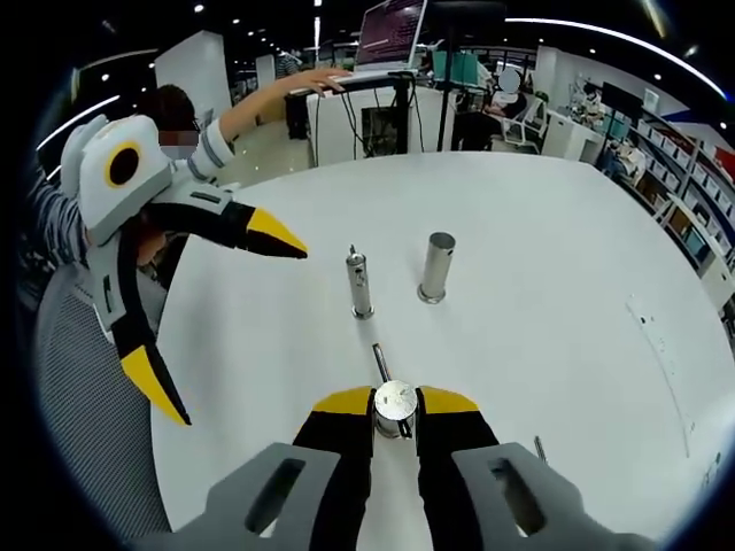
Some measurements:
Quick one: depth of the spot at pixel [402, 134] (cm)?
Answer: The spot at pixel [402, 134] sits about 64.0 cm away.
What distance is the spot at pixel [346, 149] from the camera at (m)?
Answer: Looks like 1.686 m.
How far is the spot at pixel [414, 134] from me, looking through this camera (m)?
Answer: 1.705 m from the camera.
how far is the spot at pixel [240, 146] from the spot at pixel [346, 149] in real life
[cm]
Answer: About 281.9 cm apart.
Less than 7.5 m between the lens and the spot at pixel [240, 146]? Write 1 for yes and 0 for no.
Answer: 1
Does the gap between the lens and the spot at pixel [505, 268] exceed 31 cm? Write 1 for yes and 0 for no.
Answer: 0
